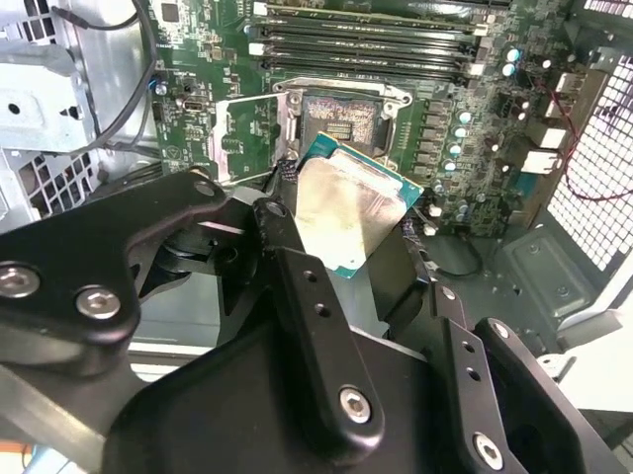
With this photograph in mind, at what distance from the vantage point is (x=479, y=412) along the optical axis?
7.4 cm

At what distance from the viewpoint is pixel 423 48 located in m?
0.268

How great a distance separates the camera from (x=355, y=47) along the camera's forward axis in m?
0.268

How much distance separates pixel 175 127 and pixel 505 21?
0.815 feet

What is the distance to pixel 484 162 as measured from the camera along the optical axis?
1.043ft

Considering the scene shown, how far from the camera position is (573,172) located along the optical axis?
272mm

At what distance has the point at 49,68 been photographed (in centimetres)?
20.6

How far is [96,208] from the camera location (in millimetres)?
78

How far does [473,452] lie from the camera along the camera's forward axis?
64 mm

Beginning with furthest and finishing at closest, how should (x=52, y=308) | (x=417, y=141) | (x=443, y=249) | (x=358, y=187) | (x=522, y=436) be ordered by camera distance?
1. (x=443, y=249)
2. (x=417, y=141)
3. (x=358, y=187)
4. (x=522, y=436)
5. (x=52, y=308)

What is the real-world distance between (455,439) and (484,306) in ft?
0.821

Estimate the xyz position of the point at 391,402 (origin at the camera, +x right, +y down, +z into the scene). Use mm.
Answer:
(14, 32, 74)

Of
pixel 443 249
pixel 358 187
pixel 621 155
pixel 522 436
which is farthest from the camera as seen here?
pixel 443 249

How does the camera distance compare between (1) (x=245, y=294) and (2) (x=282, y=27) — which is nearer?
(1) (x=245, y=294)

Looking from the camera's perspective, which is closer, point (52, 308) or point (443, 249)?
point (52, 308)

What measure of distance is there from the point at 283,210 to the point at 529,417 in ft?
0.267

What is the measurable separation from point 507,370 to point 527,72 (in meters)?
0.248

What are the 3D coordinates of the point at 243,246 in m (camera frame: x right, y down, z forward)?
(-0.020, 0.003, 0.109)

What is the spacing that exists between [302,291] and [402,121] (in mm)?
250

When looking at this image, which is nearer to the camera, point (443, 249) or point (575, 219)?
point (575, 219)

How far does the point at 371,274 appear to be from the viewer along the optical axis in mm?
153

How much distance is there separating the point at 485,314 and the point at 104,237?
276 mm

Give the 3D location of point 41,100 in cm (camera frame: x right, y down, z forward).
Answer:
(-15.1, -7.5, 21.4)
